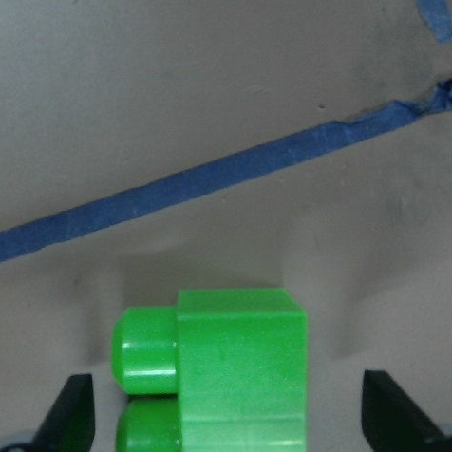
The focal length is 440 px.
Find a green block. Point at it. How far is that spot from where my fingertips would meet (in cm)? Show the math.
Where the fingertips would meet: pixel (225, 383), depth ≈ 16.0 cm
Green block: pixel (225, 351), depth ≈ 12.6 cm
Forward = object depth − fingertip depth = 12.6 − 16.0 = -3.4 cm
Right of the fingertips ≈ -0.2 cm
Down from the fingertips ≈ -2.1 cm
Straight-line distance = √(forward² + right² + down²) = √((-3.4)² + (-0.2)² + (-2.1)²) = 4.0 cm
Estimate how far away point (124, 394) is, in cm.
16.1
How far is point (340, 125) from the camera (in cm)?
15.3
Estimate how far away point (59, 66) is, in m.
0.150
